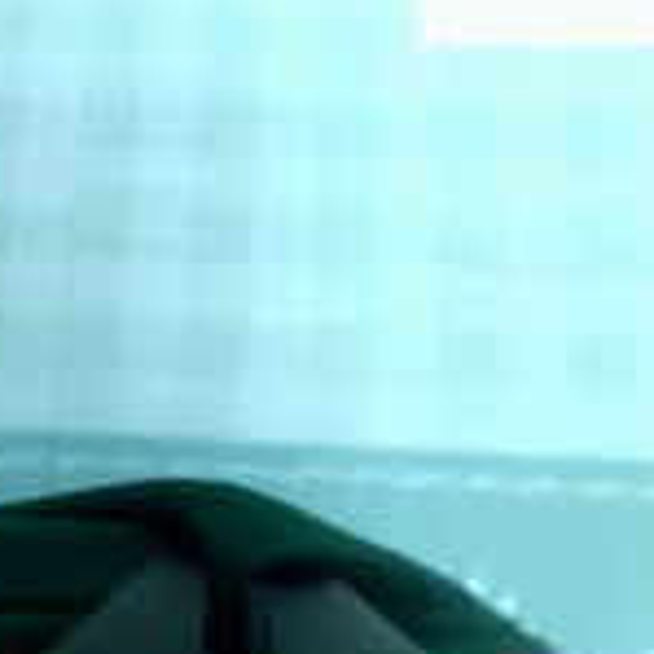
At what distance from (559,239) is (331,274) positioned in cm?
15.2

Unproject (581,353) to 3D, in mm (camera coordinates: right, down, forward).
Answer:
(160, 17, 659)

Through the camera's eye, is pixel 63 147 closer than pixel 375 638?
No

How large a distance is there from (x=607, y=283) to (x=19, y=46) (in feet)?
1.43

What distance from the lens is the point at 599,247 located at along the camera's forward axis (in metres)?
0.68

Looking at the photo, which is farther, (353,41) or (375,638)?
(353,41)

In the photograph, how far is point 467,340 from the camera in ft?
2.15

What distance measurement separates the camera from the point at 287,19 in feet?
2.37

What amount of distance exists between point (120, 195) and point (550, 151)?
11.49 inches

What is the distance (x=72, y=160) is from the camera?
0.68 metres

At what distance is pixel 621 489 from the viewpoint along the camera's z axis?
0.63m

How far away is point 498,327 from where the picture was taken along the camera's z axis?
66.1 cm

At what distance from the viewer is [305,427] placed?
0.63 m

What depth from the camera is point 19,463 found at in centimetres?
61.1

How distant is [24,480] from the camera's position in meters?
0.61

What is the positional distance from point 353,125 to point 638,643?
37.4 cm

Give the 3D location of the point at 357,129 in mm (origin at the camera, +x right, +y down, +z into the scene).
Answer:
(20, -136, 701)

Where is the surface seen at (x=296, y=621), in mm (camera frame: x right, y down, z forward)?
(-5, 43, 147)

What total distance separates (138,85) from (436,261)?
0.24 meters

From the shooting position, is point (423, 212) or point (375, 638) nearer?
point (375, 638)

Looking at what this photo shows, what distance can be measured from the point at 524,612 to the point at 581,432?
11.7 cm
